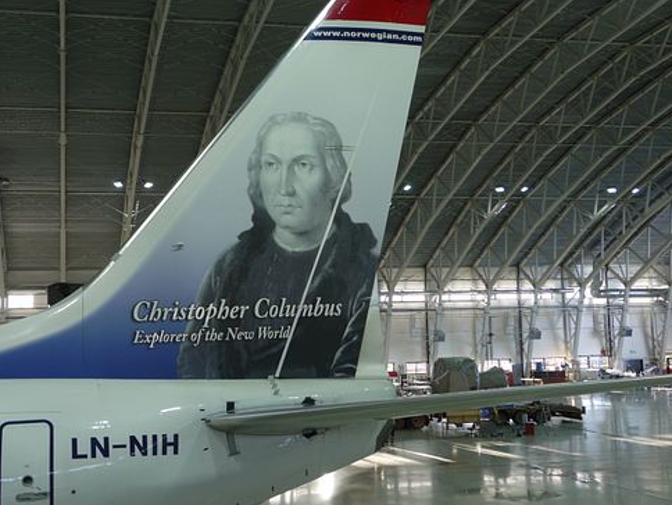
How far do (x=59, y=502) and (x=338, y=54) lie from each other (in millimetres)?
4401

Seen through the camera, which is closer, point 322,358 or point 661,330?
point 322,358

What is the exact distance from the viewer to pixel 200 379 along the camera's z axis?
268 inches

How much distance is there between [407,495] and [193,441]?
1309 cm

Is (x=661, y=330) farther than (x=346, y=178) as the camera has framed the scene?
Yes

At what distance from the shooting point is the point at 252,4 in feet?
92.9

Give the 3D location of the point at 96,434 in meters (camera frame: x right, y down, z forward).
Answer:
(-1.86, 1.42, 6.10)

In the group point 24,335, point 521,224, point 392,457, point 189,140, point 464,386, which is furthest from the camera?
point 521,224

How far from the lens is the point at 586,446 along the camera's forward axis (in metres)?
26.6

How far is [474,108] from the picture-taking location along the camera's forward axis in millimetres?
40299

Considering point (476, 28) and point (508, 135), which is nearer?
point (476, 28)

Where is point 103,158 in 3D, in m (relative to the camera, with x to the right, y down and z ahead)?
(-11.78, -4.74, 39.21)

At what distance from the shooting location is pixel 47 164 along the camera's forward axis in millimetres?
38928

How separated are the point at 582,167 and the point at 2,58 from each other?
33.3 metres

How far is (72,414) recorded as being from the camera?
6.12 metres

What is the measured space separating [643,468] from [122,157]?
1095 inches

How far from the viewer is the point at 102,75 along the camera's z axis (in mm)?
32784

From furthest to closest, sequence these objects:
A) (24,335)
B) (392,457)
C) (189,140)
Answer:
1. (189,140)
2. (392,457)
3. (24,335)

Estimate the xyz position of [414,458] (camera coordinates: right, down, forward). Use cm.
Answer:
(239, 632, 2477)

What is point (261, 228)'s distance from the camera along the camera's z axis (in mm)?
6904

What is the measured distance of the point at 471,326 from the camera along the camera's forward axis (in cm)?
5834

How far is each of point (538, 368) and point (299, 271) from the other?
51937 millimetres

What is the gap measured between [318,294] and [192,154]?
110 feet
